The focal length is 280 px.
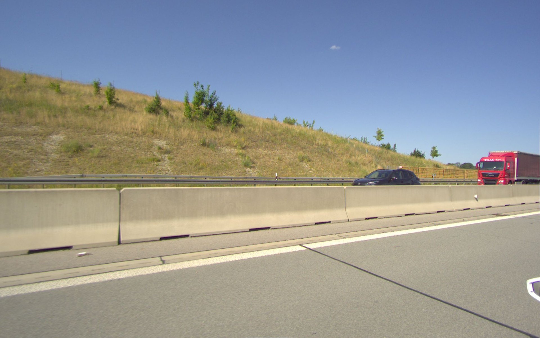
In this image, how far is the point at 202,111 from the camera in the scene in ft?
120

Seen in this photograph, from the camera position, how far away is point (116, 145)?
24083mm

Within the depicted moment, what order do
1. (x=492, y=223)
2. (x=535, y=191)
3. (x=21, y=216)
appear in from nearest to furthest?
(x=21, y=216), (x=492, y=223), (x=535, y=191)

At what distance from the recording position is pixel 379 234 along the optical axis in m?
6.48

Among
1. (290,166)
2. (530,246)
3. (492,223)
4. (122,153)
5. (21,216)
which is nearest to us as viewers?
(21,216)

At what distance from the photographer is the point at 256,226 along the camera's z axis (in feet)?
22.2

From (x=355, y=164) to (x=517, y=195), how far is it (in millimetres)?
22550

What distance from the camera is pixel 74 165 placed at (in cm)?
2030

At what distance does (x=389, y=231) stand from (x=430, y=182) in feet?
17.9

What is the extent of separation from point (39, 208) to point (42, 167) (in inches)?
738

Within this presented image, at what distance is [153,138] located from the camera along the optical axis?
27.3m

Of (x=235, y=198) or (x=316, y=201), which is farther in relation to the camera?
(x=316, y=201)

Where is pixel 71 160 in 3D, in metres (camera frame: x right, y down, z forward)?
(-15.07, -0.79, 20.82)

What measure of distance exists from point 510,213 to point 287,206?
9181 millimetres

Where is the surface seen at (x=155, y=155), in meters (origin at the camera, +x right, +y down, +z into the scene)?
(-10.35, -1.30, 24.50)

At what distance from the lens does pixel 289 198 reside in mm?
7412

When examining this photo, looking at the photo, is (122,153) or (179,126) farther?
(179,126)

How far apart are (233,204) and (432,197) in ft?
27.8

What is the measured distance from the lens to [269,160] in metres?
30.7

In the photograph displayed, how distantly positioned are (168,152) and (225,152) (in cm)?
585

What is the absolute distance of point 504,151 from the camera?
30.6 meters

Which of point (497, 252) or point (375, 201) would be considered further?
point (375, 201)

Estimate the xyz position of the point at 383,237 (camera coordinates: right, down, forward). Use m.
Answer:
(2.53, 1.43, 6.25)
